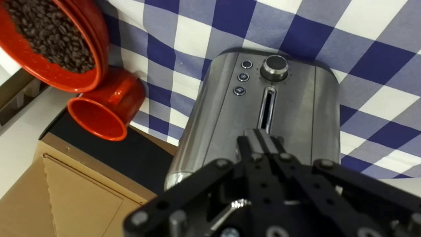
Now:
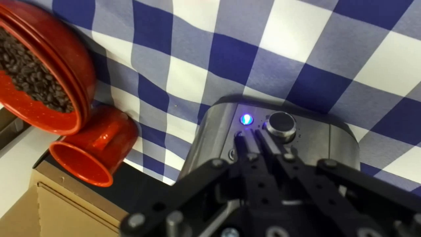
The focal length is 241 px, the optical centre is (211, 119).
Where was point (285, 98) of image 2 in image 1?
[279, 49]
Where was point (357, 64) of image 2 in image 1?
[337, 13]
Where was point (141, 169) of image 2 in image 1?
[147, 130]
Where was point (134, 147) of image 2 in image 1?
[141, 109]
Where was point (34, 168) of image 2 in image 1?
[40, 139]
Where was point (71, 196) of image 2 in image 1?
[76, 166]
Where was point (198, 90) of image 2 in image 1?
[203, 45]
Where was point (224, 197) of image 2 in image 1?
on the gripper
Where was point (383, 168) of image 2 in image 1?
[358, 109]
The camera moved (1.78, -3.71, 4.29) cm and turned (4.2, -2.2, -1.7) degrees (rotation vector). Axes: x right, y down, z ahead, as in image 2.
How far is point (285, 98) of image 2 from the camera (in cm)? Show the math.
In image 1: (279, 49)
Lens distortion: small
Without the rotation = (279, 49) rotated by (-4.2, 2.2, 1.7) degrees = (290, 69)
Shift in y = 69 − 98 = -29 px
Pixels from centre = 69 − 119 = -50 px
Depth = (focal length × move down − pixels from centre × move ahead) / shift = (241 × (-3.71) − (-50) × 4.29) / (-29) = (-894.11 − (-214.5)) / (-29) = -679.61 / (-29) = 23.4 cm
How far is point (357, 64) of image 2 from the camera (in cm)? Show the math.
In image 1: (337, 13)
Lens distortion: small
Without the rotation = (337, 13) rotated by (-4.2, 2.2, 1.7) degrees = (348, 35)
Shift in y = 35 − 64 = -29 px
Pixels from centre = 35 − 119 = -84 px
Depth = (focal length × move down − pixels from centre × move ahead) / shift = (241 × (-3.71) − (-84) × 4.29) / (-29) = (-894.11 − (-360.36)) / (-29) = -533.75 / (-29) = 18.4 cm
